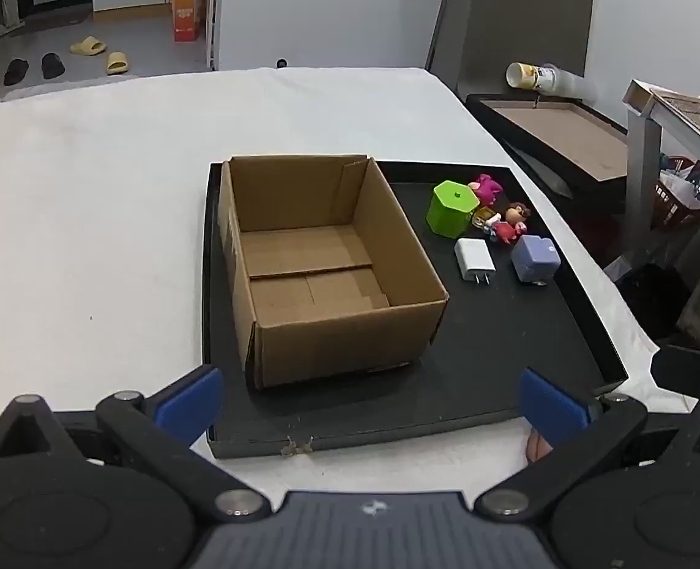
Query: What is the Euclidean distance between the surface at x=170, y=298 and the surface at x=410, y=163?
Result: 351 mm
Query: From where the camera stands, is the surface at x=373, y=201 or the surface at x=444, y=460 closer?
Result: the surface at x=444, y=460
Query: Which is closest to the camera between the surface at x=410, y=163 and the surface at x=303, y=55?
Result: the surface at x=410, y=163
Query: The surface at x=270, y=133 is how far from the camera?
Result: 671 mm
Query: Can you tell how far the surface at x=170, y=298 is from the camera?
Result: 433 mm
Query: What's the depth of the surface at x=177, y=353 in this frame?
Result: 393 mm
